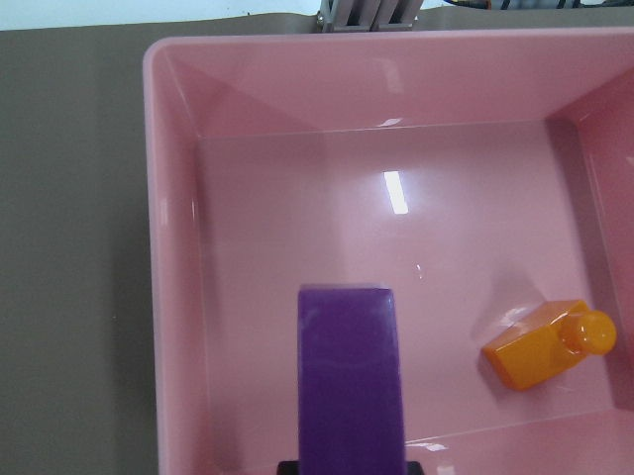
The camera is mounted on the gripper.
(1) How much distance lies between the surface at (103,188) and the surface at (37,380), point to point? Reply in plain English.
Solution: distance from the surface at (103,188) to the surface at (37,380) is roughly 12.9 cm
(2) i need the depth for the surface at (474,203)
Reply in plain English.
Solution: Looking through the camera, the surface at (474,203) is about 34.5 cm away.
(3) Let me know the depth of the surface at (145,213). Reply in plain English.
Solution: The depth at the surface at (145,213) is 31.4 cm.
